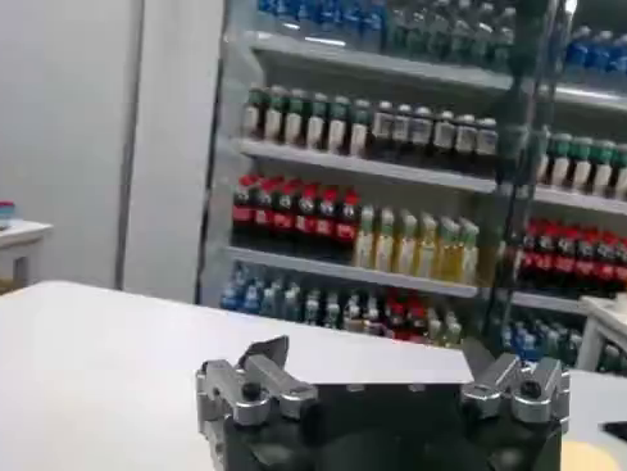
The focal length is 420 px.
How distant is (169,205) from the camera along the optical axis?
212.8cm

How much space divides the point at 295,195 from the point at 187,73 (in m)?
0.996

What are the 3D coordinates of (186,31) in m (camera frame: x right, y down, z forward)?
(-0.582, -0.943, 2.026)

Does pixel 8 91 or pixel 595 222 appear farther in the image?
pixel 8 91

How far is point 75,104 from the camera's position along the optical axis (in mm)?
2111

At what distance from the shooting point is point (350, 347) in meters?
0.633

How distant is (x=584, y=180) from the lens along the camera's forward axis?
4.455ft

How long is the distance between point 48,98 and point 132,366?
207.7 cm

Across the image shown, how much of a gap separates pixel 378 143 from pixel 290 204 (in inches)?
14.39

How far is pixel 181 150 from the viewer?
82.41 inches

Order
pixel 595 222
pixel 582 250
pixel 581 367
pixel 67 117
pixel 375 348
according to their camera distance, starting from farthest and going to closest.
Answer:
1. pixel 67 117
2. pixel 595 222
3. pixel 582 250
4. pixel 581 367
5. pixel 375 348

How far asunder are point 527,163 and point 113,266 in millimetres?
1930

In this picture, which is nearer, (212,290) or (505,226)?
(505,226)

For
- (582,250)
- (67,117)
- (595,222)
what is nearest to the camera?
(582,250)

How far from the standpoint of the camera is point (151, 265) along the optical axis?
7.132ft

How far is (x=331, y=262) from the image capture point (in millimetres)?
1417

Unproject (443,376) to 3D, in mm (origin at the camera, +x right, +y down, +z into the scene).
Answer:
(182, 198, 575)

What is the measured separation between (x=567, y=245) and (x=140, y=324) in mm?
1344

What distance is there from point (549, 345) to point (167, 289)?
173.8cm

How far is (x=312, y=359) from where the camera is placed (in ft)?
1.891

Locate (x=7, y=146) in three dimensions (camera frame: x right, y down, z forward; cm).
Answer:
(-145.9, -42.2, 216.5)

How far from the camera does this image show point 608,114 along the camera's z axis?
1428 mm
